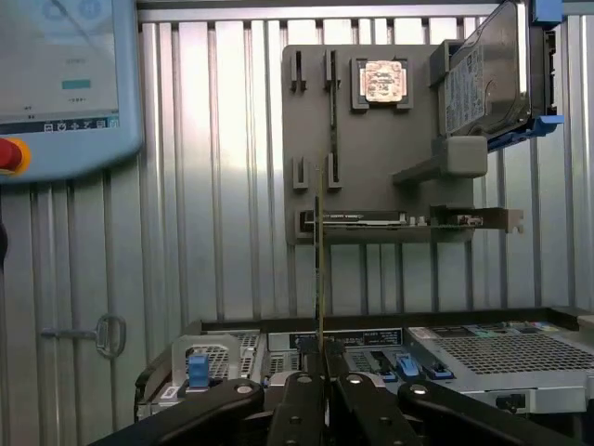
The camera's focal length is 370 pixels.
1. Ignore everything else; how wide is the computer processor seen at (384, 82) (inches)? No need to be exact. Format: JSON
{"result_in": 2}
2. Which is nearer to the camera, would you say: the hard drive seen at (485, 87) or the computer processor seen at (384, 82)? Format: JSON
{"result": "hard drive"}
